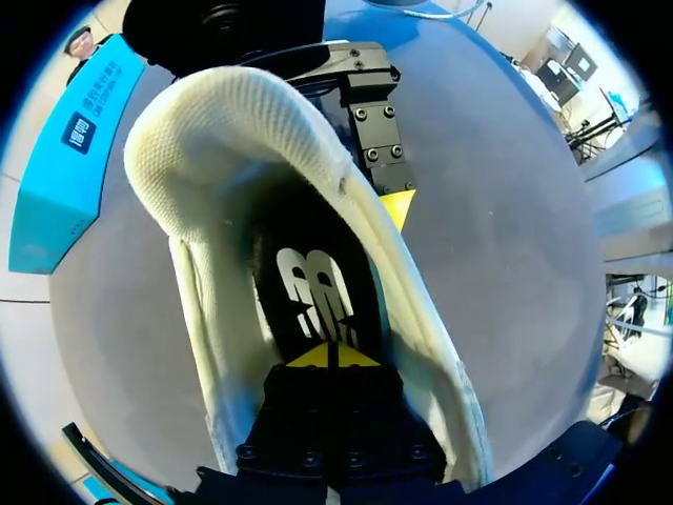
Operator: What's the camera depth reading for the surface at (492, 234)?
Robot: 0.141 m
Operator: I'd like the distance from the camera to the black insole located at (315, 284).
Robot: 0.108 m
Operator: Which is nearer to the camera, would you say: the surface at (327, 82) or the surface at (501, 330)?
Robot: the surface at (327, 82)
Operator: Compute the depth of the surface at (398, 147) in camera coordinates.
Robot: 0.089 m
Operator: Next: the surface at (283, 326) or the surface at (301, 87), which is closer to the camera?
Robot: the surface at (301, 87)
Operator: Give me the depth of the surface at (519, 253).
Robot: 0.139 m
